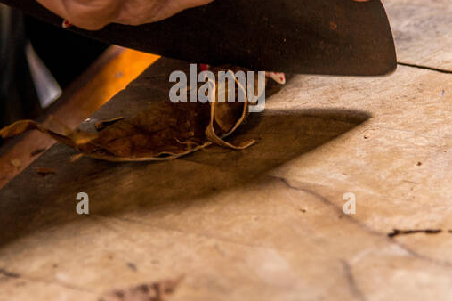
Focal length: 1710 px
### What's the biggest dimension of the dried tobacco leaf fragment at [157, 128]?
~10.4 cm

